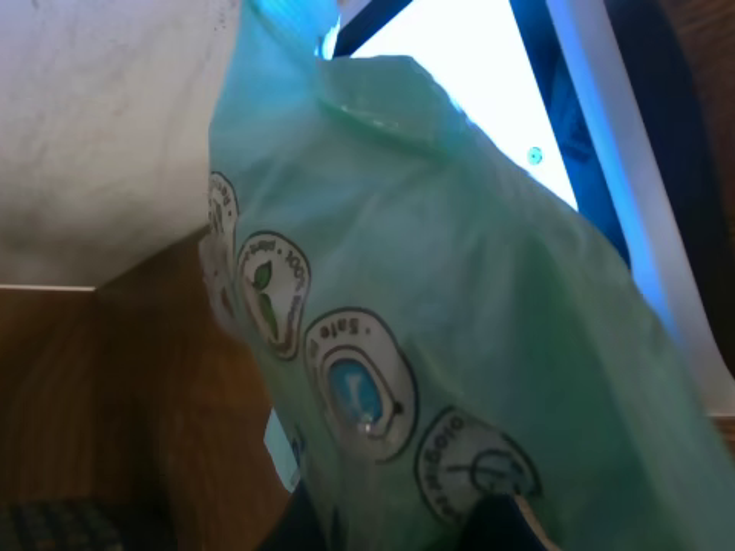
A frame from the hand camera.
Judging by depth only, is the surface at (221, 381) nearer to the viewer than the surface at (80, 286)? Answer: yep
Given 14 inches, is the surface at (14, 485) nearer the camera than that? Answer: nope
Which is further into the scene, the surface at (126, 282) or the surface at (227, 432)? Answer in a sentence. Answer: Between the surface at (227, 432) and the surface at (126, 282), the one that lies farther from the camera is the surface at (126, 282).
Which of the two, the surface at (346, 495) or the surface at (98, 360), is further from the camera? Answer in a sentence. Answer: Ranking the surface at (346, 495) and the surface at (98, 360) by depth, the farther comes out as the surface at (98, 360).
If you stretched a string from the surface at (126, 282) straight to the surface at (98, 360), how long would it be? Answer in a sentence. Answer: The 3D distance between the surface at (126, 282) and the surface at (98, 360) comes to 6.6 inches.
